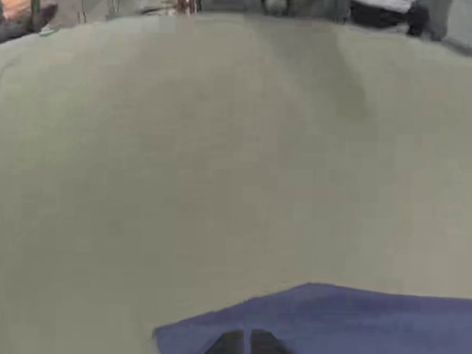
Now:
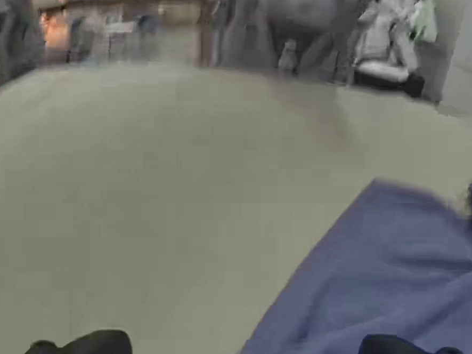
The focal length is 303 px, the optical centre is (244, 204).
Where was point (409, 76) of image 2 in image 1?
[412, 7]
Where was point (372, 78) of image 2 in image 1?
[371, 10]
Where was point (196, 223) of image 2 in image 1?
[163, 281]
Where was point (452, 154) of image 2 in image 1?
out of view
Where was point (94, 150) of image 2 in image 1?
[35, 162]
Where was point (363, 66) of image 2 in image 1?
out of view
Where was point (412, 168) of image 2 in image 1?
[444, 143]
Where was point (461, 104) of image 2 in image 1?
[467, 37]
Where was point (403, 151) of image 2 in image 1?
[430, 117]
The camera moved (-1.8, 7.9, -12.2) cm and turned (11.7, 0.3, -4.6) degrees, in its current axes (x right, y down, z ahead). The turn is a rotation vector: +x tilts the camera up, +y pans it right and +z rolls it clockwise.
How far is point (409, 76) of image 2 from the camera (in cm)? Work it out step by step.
In image 1: (412, 7)
Lens distortion: too large to triangulate
Depth ~ 245.1 cm
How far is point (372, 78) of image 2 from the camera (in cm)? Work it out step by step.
In image 1: (371, 10)
Lens distortion: too large to triangulate
Depth ~ 255.1 cm
